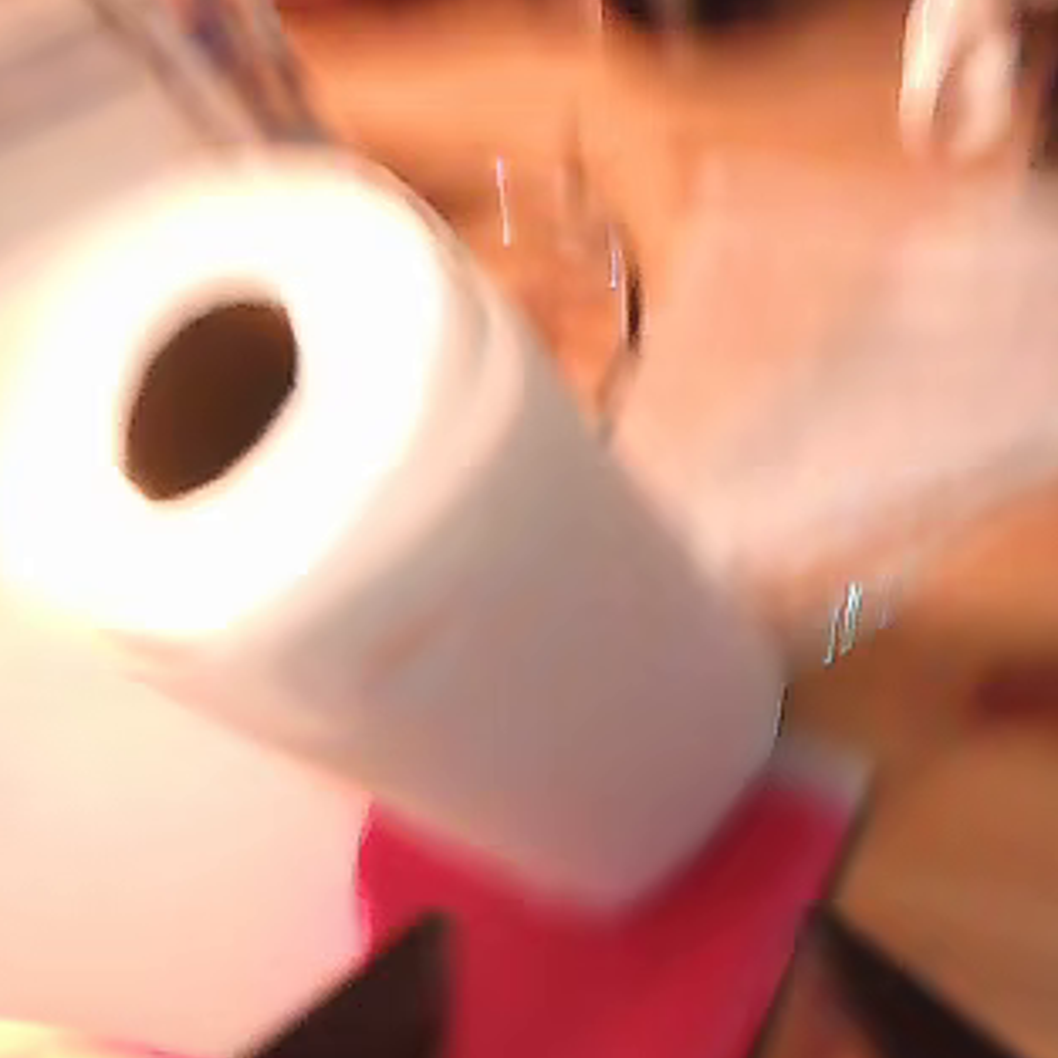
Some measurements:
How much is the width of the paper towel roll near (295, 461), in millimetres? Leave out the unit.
85
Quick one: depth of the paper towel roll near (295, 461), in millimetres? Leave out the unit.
252
